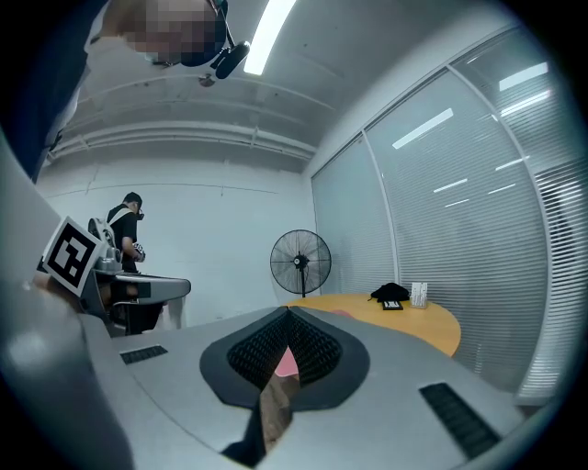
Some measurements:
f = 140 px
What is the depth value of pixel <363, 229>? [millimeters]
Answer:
1245mm
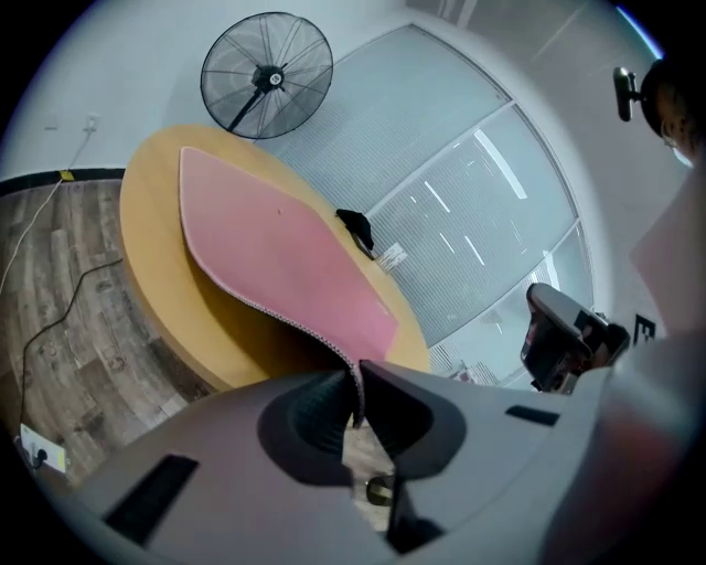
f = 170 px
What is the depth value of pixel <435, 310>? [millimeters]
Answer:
1112mm
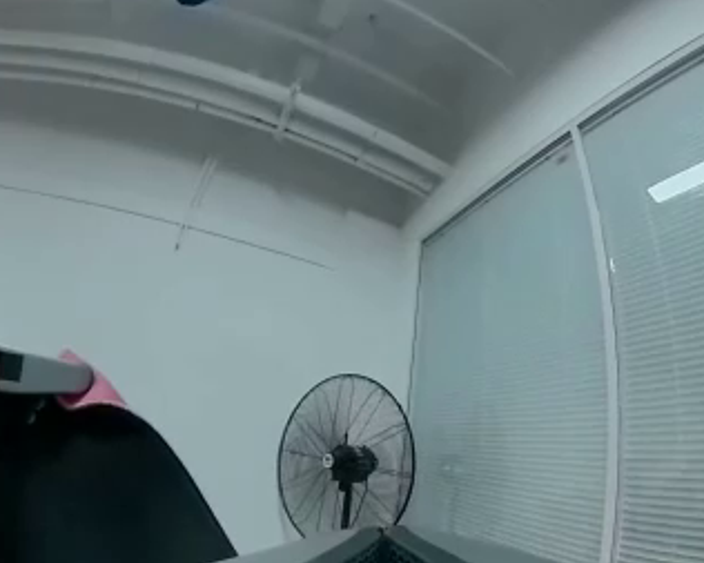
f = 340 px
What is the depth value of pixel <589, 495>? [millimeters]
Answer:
628mm
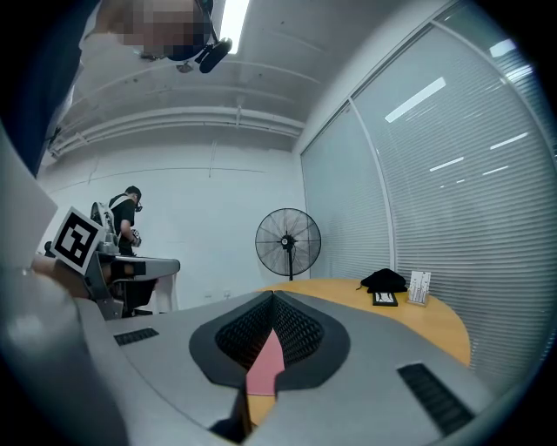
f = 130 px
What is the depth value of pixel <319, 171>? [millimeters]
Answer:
1433mm
